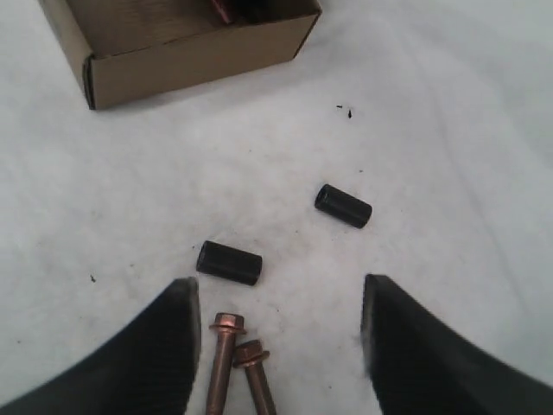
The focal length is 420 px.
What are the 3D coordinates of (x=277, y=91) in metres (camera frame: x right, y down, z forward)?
(0.006, -0.073, 0.307)

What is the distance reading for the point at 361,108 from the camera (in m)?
0.327

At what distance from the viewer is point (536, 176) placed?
36.2cm

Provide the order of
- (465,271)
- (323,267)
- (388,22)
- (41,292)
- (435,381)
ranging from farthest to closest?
(388,22)
(465,271)
(323,267)
(41,292)
(435,381)

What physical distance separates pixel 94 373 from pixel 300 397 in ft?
0.629

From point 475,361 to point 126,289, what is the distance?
0.192 m

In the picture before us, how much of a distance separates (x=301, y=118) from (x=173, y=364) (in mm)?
236

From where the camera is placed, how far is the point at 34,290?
0.215 meters

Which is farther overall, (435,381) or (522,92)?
(522,92)

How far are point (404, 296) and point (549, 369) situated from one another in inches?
10.85

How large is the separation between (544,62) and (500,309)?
0.264 m

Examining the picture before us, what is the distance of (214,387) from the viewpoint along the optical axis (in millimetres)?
220

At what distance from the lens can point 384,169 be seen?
313 mm

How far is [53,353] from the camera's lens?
0.208 metres

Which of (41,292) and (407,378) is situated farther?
(41,292)

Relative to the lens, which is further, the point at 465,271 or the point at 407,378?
the point at 465,271

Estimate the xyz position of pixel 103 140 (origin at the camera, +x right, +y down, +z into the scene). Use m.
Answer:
(-0.099, -0.031, 0.253)

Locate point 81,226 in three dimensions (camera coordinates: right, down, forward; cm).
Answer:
(-10.3, 1.9, 23.2)

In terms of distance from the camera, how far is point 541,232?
1.121 ft

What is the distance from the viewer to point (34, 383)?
20.2cm

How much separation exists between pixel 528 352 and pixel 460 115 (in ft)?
0.616

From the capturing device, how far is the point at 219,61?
0.272 m

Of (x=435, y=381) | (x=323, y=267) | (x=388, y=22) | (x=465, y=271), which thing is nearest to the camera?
(x=435, y=381)
